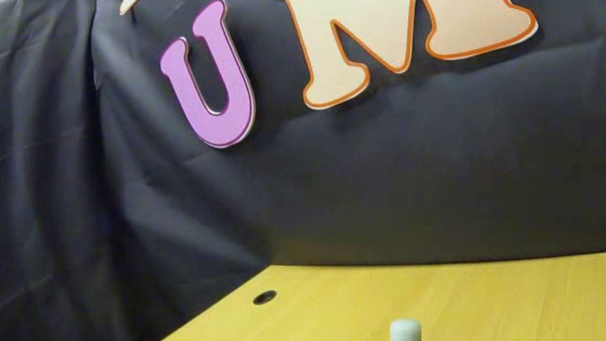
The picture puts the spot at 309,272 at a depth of 27.9 inches.
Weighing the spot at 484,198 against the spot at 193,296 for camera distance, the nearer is the spot at 484,198.
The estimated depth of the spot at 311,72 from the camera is 23.1 inches.
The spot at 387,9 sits 18.6 inches from the camera.
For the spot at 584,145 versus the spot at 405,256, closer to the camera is the spot at 584,145.
